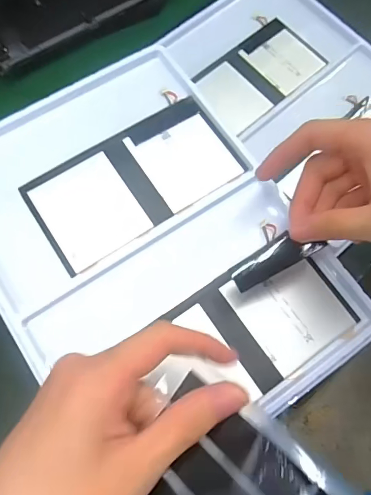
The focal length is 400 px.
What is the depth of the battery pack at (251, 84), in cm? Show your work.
Endpoints: (213, 111), (302, 40)
Physical size ~ 13.8 cm
Apparent size = sqrt((302 - 213)**2 + (111 - 40)**2) = 114 px
Distance = focal length * physical size / apparent size = 400 * 13.8 / 114 = 48.4 cm
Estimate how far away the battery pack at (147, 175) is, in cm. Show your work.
Endpoints: (45, 236), (218, 130)
Physical size ~ 17.3 cm
Apparent size = sqrt((218 - 45)**2 + (236 - 130)**2) = 203 px
Distance = focal length * physical size / apparent size = 400 * 17.3 / 203 = 34.1 cm
